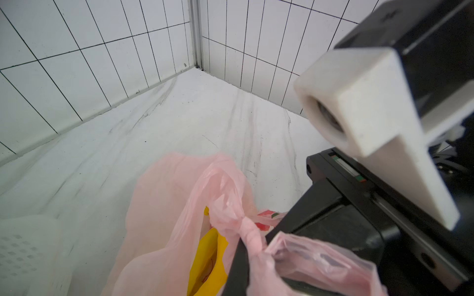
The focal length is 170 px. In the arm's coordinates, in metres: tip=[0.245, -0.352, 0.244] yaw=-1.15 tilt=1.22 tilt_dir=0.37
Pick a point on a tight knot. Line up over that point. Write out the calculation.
Tight knot: at (246, 225)
Going straight down, the gripper lands at: (244, 242)
Error right in the image ~ 0.000 m
Error up in the image ~ 0.005 m
Image right, in the arm's axes = (cos(yaw), sin(yaw)) = (cos(-1.15), sin(-1.15)) = (0.408, -0.913)
Image up, in the arm's axes = (-sin(yaw), cos(yaw)) = (0.913, 0.408)
Move = error right * image right + error up * image up = 0.000 * (0.408, -0.913) + 0.005 * (0.913, 0.408) = (0.005, 0.002) m
New position = tip + move = (0.245, -0.352) + (0.005, 0.002) = (0.250, -0.350) m
Distance to move = sqrt(0.005**2 + 0.002**2) = 0.005 m
Lined up to begin with (within 0.02 m)? 0.005 < 0.02, so yes
